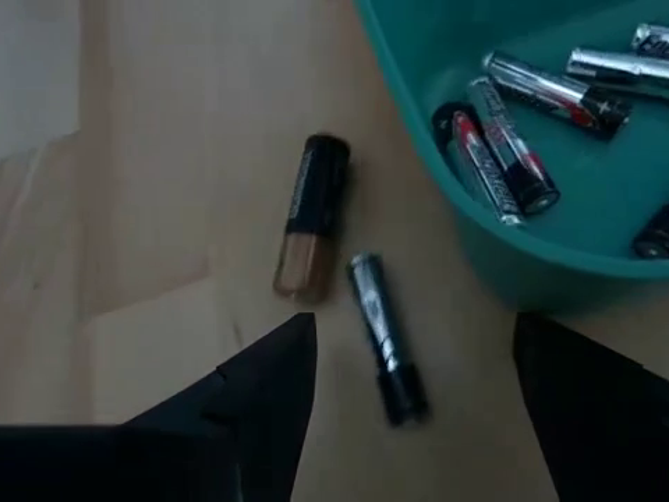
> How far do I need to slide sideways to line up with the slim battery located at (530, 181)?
Right by 3.4 centimeters.
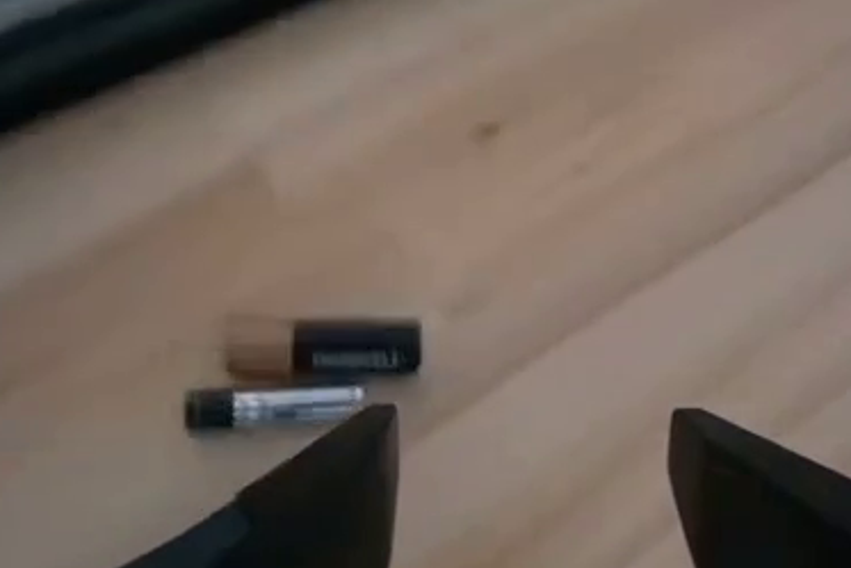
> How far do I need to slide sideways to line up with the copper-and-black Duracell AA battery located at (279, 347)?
Left by 5.7 centimeters.
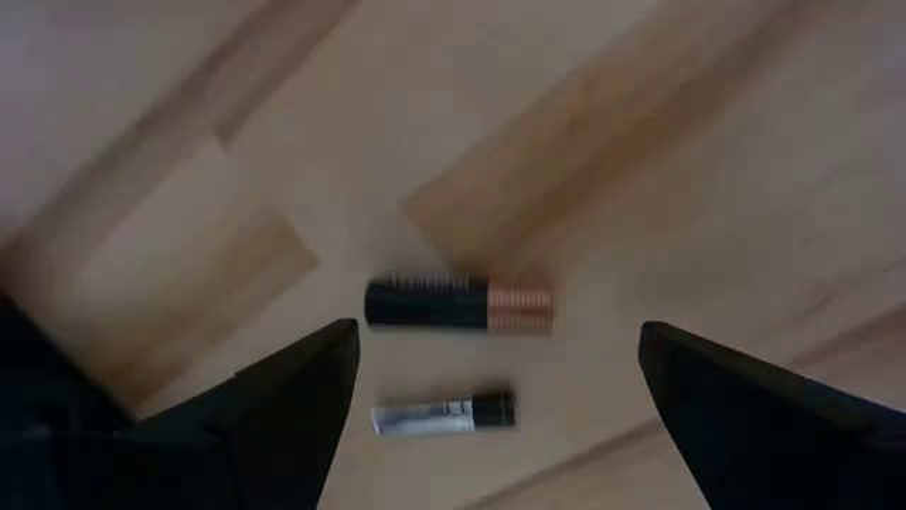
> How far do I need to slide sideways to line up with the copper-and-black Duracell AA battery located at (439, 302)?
Left by 1.4 centimeters.
